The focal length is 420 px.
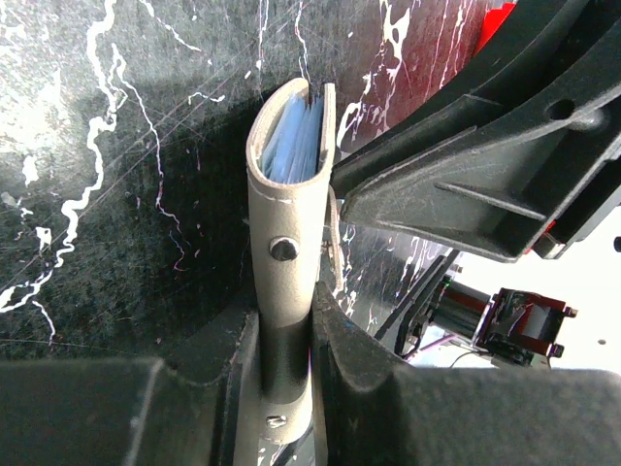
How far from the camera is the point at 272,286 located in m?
0.100

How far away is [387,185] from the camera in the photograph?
6.04 inches

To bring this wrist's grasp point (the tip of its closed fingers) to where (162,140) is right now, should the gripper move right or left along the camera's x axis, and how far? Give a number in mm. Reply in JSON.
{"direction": "left", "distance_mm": 28}

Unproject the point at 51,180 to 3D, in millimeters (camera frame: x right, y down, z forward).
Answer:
(-52, -11, 82)

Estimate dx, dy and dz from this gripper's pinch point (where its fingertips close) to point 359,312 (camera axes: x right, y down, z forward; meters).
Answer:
(0.044, 0.037, 0.152)

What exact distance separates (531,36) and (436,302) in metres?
0.392

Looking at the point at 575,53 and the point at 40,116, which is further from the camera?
the point at 575,53

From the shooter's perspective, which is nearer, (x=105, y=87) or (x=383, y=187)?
(x=105, y=87)

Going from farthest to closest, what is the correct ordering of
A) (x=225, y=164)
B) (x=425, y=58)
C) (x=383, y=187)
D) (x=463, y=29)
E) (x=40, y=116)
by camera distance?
(x=463, y=29) → (x=425, y=58) → (x=383, y=187) → (x=225, y=164) → (x=40, y=116)

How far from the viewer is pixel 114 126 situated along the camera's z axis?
9.0cm

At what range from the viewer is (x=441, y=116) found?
6.58 inches

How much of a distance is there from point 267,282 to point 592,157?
0.130 metres

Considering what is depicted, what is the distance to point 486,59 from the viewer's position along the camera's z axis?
17.2 centimetres

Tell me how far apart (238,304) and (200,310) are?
0.109 ft

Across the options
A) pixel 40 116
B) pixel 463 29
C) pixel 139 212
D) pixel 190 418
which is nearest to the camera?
pixel 190 418

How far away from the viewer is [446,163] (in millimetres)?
153

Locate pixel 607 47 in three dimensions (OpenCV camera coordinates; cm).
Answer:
(9.8, -6.1, 14.1)

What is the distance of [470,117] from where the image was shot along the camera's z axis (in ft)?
0.559

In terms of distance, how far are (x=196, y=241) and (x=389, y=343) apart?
0.350m

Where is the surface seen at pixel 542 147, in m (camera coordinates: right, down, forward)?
(0.089, -0.033, 0.163)

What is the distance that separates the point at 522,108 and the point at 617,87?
0.027 meters

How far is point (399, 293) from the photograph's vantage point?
389 mm

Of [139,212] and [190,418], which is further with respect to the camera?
[139,212]

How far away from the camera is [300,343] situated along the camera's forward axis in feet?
0.375

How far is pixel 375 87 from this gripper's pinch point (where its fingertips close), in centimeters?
10.5

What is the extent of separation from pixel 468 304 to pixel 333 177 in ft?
1.306

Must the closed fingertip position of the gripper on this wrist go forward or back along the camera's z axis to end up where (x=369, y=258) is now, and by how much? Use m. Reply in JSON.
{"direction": "forward", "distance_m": 0.126}
